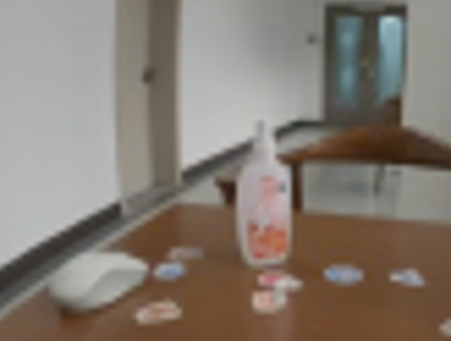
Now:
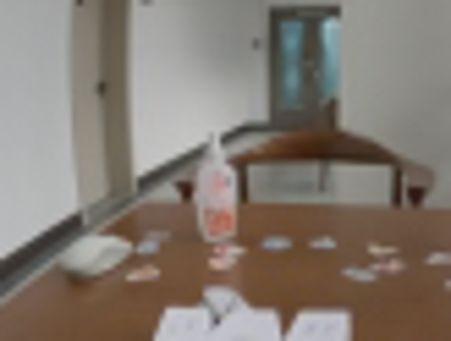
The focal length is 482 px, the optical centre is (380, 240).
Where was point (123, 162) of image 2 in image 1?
[169, 152]
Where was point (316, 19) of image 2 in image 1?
[373, 16]
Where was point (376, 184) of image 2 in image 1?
[449, 193]
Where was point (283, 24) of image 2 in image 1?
[339, 20]
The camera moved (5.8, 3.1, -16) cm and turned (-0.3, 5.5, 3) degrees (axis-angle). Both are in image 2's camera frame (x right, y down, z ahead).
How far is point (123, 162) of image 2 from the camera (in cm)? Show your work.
Match in image 1: (169, 152)
Lens distortion: too large to triangulate
Estimated depth ~ 346.5 cm
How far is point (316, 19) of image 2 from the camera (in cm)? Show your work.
Match in image 1: (373, 16)
Lens distortion: too large to triangulate
Estimated depth ~ 668.8 cm
